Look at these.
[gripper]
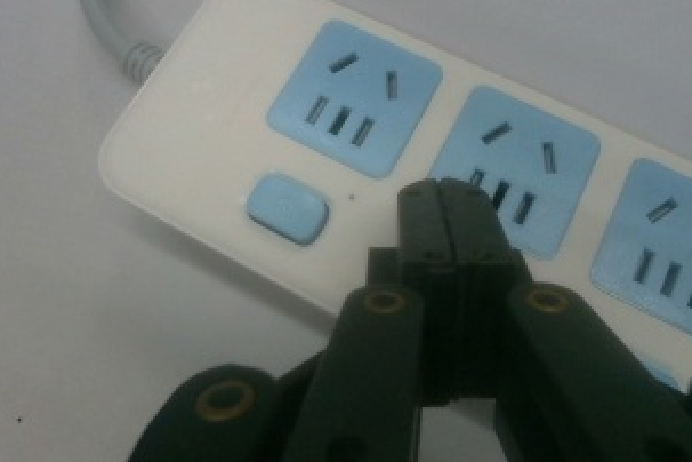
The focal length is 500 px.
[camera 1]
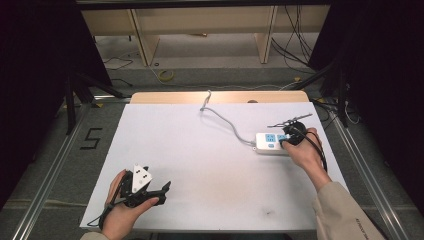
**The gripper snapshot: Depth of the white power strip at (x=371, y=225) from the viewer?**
113 millimeters.

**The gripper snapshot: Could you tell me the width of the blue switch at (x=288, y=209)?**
12 millimeters.

